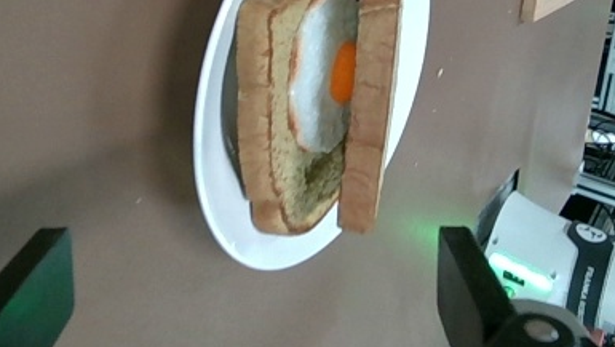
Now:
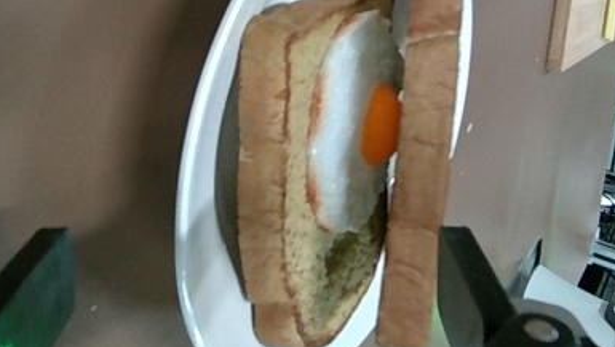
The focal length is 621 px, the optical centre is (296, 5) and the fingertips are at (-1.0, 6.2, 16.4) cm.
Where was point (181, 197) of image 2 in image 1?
[198, 122]
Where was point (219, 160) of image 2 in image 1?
[223, 98]
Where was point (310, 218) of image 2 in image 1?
[291, 140]
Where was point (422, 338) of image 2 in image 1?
[368, 221]
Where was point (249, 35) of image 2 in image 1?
[242, 12]
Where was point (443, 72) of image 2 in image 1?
[385, 35]
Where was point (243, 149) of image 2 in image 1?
[240, 91]
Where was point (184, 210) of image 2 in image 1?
[200, 130]
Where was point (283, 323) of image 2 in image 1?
[272, 215]
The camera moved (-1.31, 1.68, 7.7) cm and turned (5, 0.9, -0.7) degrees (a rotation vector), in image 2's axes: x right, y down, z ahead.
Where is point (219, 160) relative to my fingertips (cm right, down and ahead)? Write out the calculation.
Match in image 1: (223, 98)
Lens distortion: small
Corrected for the turn = (223, 98) rotated by (-5, -0.9, 0.7) degrees = (210, 154)
Disparity in x = 210 − 219 = -9 px, too small to triangulate
Depth ≈ 20.6 cm
Right of the camera = (x − centre x) × depth / focal length = (219 − 296) × 20.6 / 621 = -2.6 cm
Down from the camera = (y − centre y) × depth / focal length = (160 − 5) × 20.6 / 621 = 5.1 cm
Offset = (right, down, depth) − fingertips = (-2.6, 5.1, 20.6) − (-1.0, 6.2, 16.4) = (-1.6, -1.1, 4.2) cm
Would the fingertips close on that exact spot? no
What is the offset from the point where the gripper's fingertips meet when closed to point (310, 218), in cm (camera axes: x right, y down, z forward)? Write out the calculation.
Match in image 1: (291, 140)
Lens distortion: small
Corrected for the turn = (291, 140) rotated by (-5, -0.9, 0.7) degrees = (279, 198)
Disparity in x = 279 − 310 = -31 px
Pixels from centre = 279 − 296 = -17 px
Depth = (focal length × move right − pixels from centre × move ahead) / disparity = (621 × (-1.31) − (-17) × 7.7) / (-31) = (-813.51 − (-130.9)) / (-31) = -682.61 / (-31) = 22.0 cm
Right of the camera = (x − centre x) × depth / focal length = (310 − 296) × 22.0 / 621 = 0.5 cm
Down from the camera = (y − centre y) × depth / focal length = (218 − 5) × 22.0 / 621 = 7.5 cm
Offset = (right, down, depth) − fingertips = (0.5, 7.5, 22.0) − (-1.0, 6.2, 16.4) = (1.5, 1.3, 5.6) cm
Would the fingertips close on that exact spot? no
